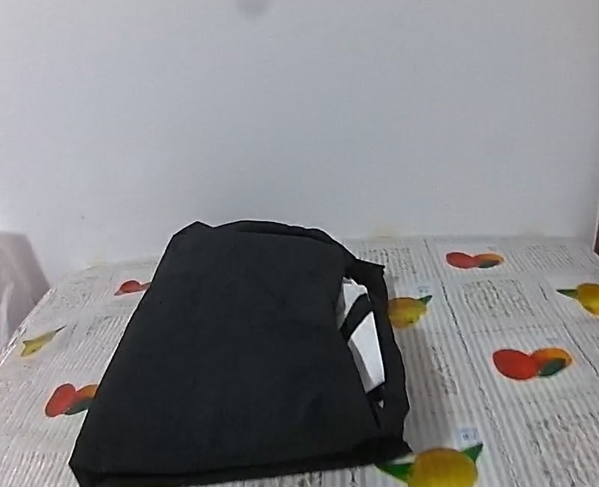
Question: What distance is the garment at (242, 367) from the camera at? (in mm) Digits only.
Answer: 389

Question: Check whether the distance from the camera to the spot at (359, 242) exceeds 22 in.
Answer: Yes

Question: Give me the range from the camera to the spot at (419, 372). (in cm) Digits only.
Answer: 42.8

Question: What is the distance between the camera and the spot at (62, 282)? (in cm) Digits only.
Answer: 76.9

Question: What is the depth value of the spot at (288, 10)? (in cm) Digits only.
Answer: 61.6

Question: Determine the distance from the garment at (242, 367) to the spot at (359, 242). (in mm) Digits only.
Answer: 388

